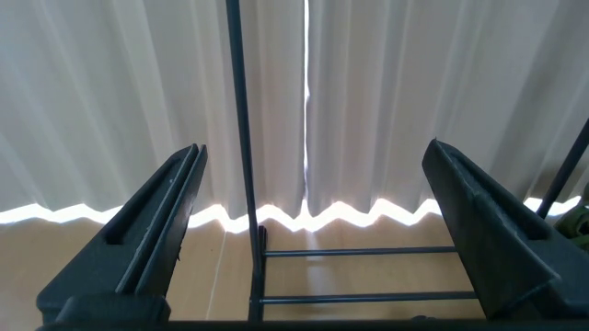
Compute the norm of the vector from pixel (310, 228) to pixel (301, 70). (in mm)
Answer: Estimated: 547 mm.
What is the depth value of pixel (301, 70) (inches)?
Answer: Somewhere near 32.6 in.
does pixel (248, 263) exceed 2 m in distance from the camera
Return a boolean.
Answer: false
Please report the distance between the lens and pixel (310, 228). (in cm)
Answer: I'd estimate 107.3 cm.
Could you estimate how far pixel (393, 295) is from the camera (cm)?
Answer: Pixel (393, 295) sits about 84.9 cm away.
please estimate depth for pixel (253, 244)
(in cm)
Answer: Pixel (253, 244) sits about 82.9 cm away.
